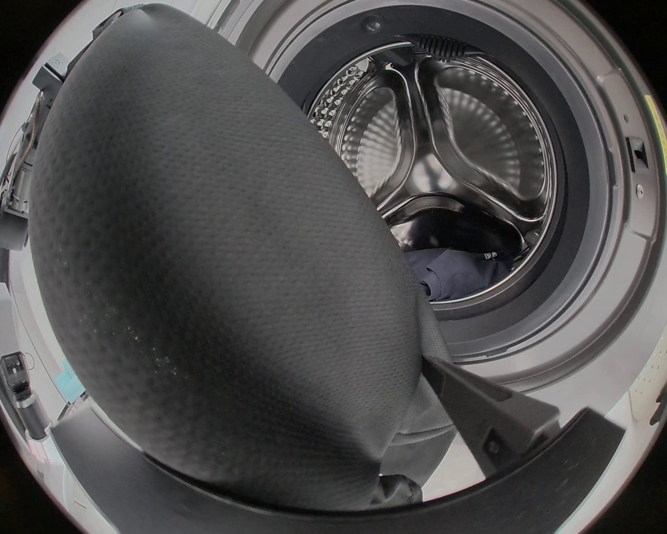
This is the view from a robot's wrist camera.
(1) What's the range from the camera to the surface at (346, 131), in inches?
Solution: ~14.5 inches
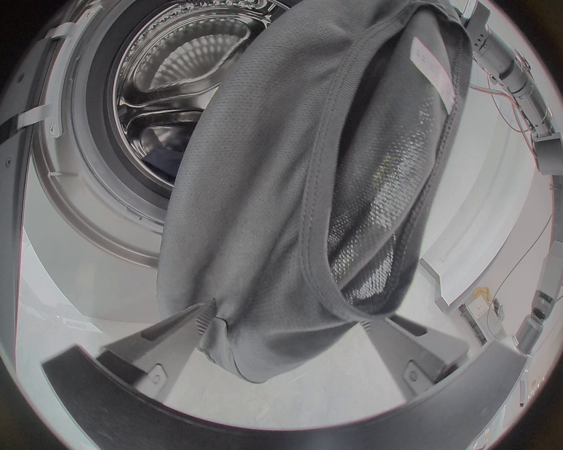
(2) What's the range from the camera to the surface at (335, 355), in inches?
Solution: ~14.7 inches
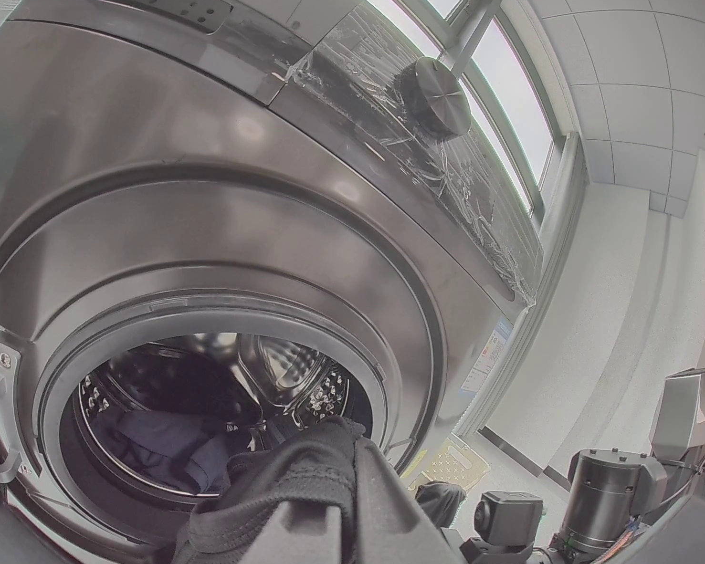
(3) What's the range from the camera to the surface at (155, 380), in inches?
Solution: ~14.4 inches
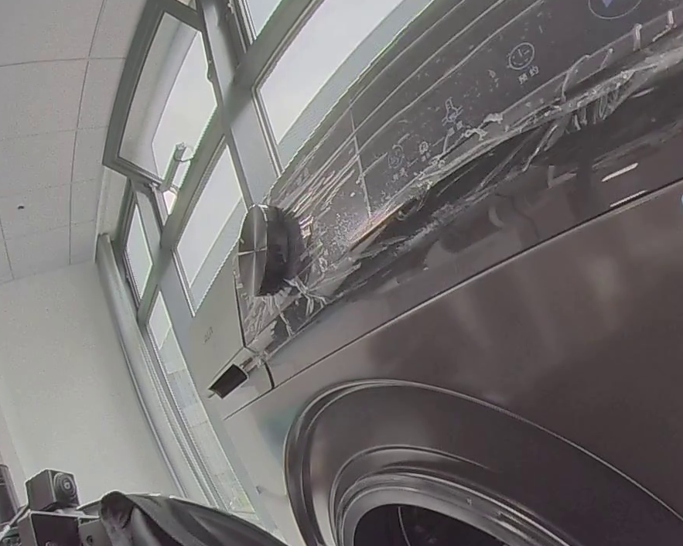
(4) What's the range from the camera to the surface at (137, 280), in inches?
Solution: ~152.2 inches
